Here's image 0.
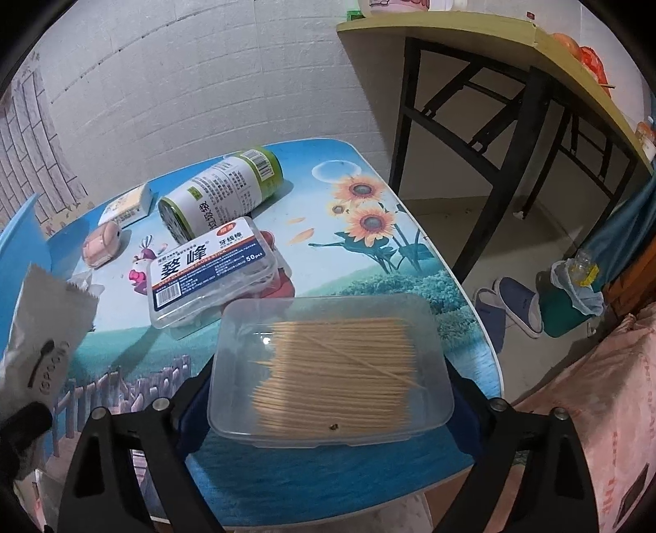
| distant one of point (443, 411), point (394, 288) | point (394, 288) |
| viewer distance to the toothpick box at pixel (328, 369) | 9.2 cm |
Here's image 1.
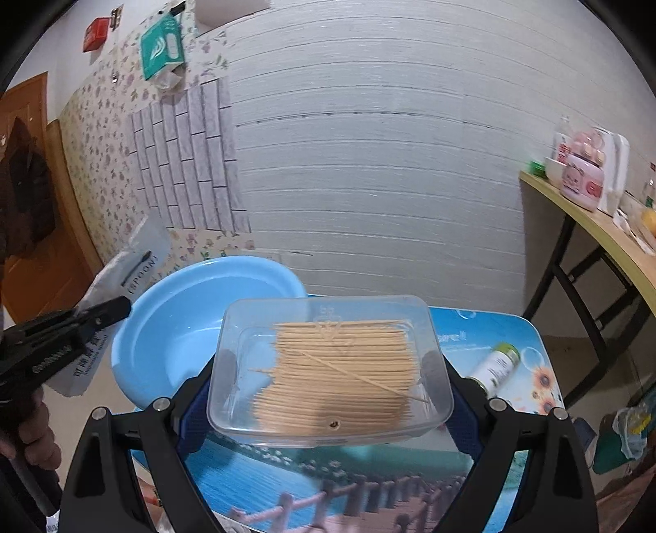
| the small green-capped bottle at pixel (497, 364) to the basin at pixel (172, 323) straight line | 44.8 cm |
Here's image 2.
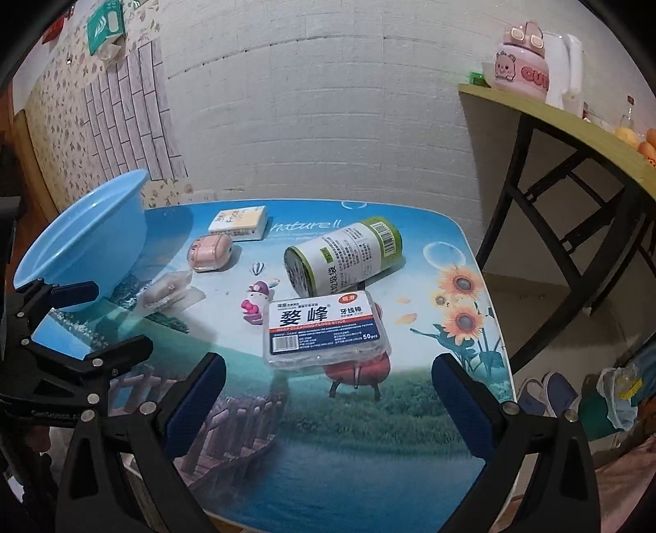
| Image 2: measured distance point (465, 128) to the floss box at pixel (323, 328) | 69.8 cm |
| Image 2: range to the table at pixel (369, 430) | 13.4 cm |
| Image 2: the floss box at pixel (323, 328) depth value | 16.1 cm |
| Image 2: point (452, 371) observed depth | 9.0 cm |
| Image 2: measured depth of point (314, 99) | 55.5 cm |
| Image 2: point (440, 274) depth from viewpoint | 23.0 cm |
